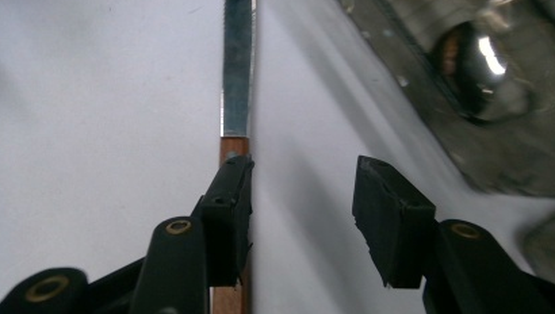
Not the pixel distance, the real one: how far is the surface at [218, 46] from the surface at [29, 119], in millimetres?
107

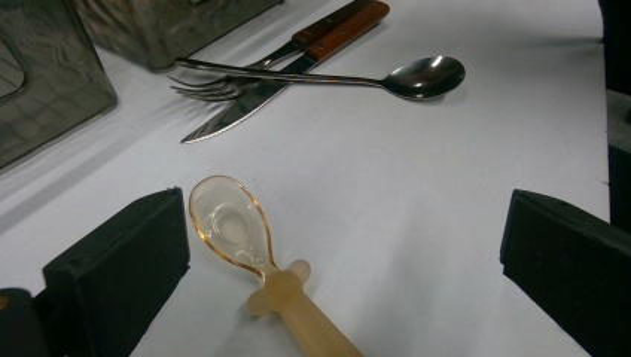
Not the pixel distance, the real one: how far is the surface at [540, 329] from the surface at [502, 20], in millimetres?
285

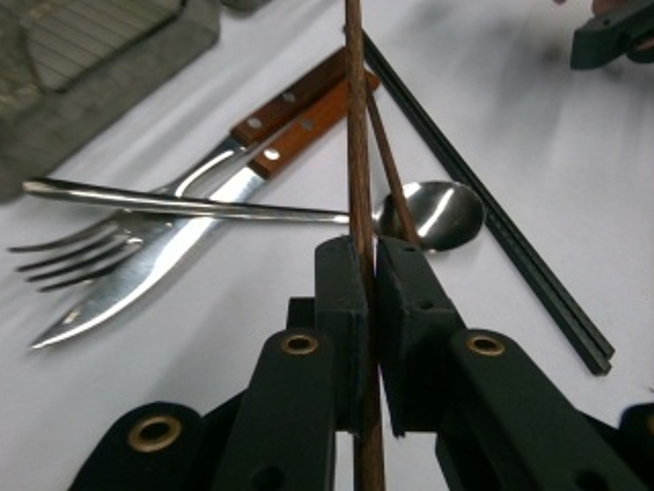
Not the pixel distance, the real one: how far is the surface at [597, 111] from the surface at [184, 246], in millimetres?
269

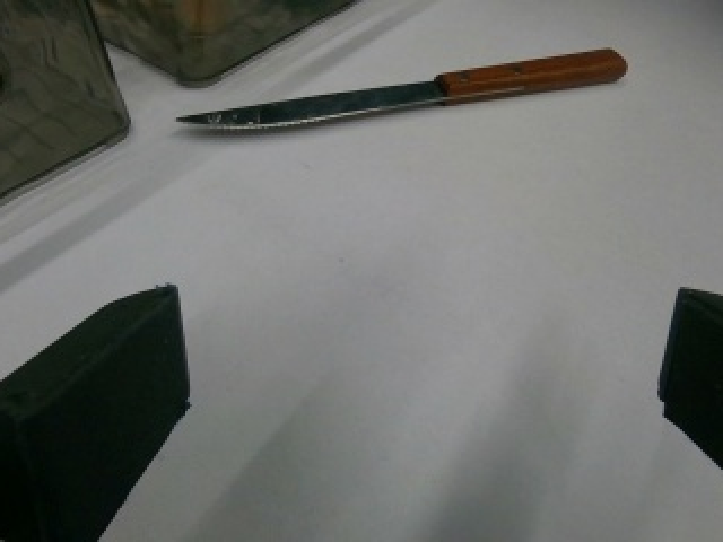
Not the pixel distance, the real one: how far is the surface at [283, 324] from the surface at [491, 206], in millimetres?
86

